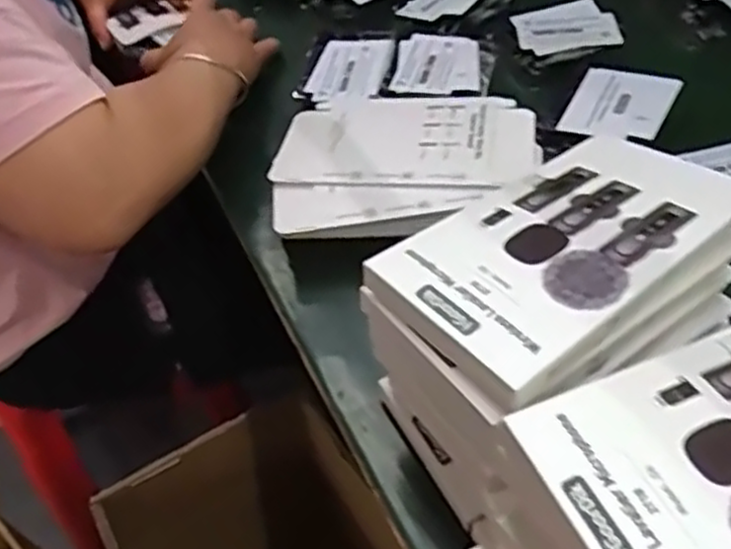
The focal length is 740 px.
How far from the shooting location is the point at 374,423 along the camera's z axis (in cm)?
45.8

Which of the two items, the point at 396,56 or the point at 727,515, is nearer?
the point at 727,515

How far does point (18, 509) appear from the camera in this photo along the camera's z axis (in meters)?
1.334

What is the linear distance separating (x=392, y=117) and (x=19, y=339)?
42.3 centimetres

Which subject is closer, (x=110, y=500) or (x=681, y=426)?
(x=681, y=426)

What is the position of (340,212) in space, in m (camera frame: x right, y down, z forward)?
(-0.018, -0.044, 0.534)

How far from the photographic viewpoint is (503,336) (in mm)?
313

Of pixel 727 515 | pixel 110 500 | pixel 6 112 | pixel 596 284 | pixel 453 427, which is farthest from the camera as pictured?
pixel 110 500

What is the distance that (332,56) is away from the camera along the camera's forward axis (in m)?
0.715

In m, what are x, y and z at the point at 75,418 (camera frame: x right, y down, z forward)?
(-0.528, 0.262, 1.351)

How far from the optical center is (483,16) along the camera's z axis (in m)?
0.730

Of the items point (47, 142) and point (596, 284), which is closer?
point (596, 284)

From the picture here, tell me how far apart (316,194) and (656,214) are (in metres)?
0.266

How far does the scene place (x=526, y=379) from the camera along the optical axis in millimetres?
298

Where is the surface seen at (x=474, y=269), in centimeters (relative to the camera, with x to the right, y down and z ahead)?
(5.0, -0.2, 34.1)

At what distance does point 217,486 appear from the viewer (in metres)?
0.948

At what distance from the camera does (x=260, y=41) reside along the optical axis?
0.737m

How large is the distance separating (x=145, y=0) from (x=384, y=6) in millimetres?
265

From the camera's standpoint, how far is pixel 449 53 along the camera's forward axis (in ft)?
2.188

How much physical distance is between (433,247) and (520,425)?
0.102 meters

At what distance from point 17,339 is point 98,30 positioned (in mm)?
339

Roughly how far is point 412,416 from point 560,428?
0.521ft

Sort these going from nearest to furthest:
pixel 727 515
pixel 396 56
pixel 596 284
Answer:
pixel 727 515 < pixel 596 284 < pixel 396 56
